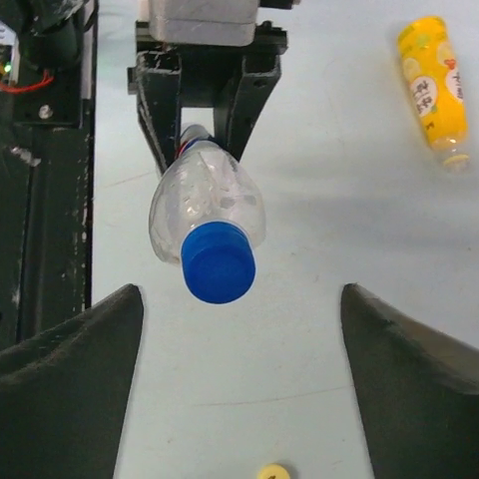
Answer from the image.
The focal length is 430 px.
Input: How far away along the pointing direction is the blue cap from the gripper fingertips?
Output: 22 millimeters.
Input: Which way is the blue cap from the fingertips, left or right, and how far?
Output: 9 millimeters left.
